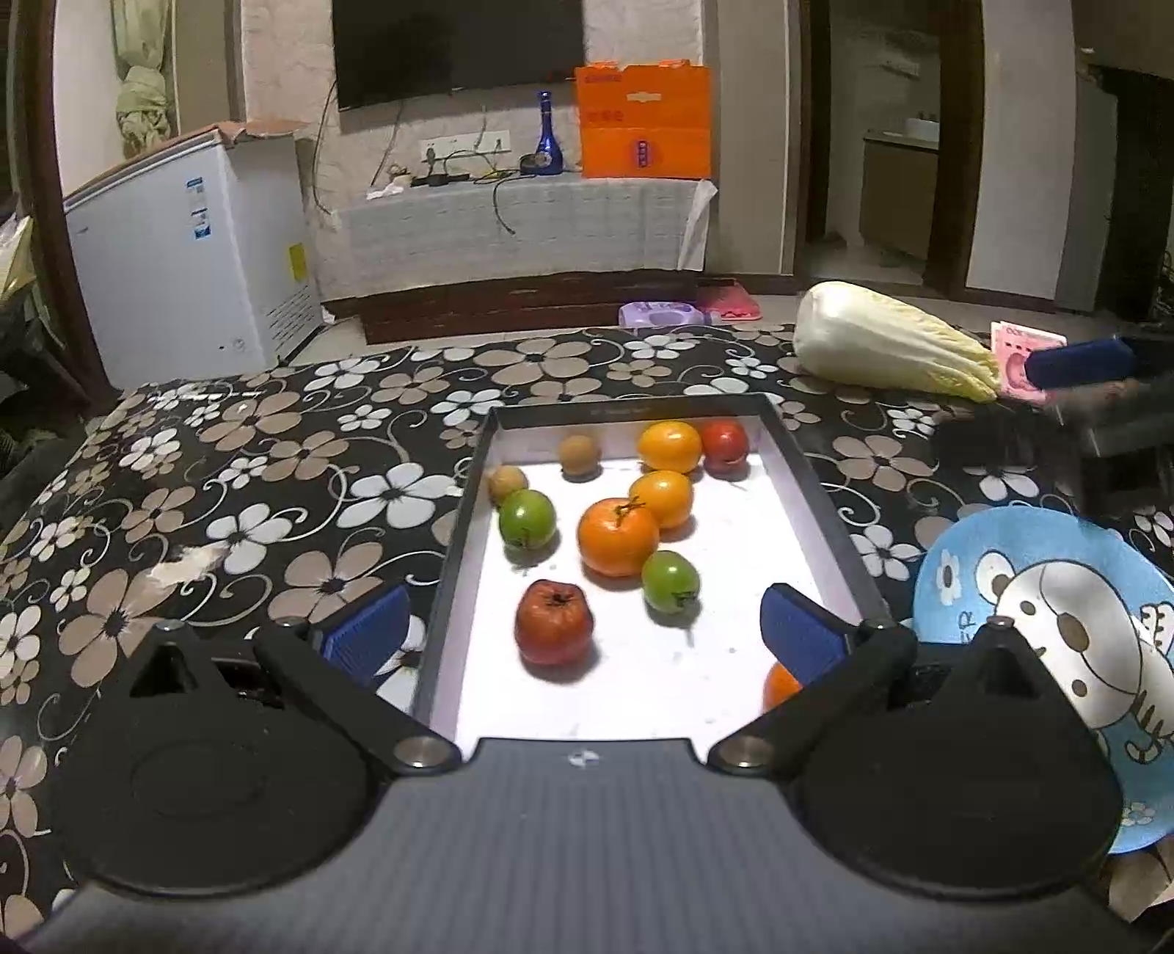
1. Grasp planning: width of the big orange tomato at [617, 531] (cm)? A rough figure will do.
4 cm
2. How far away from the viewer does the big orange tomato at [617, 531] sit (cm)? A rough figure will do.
25 cm
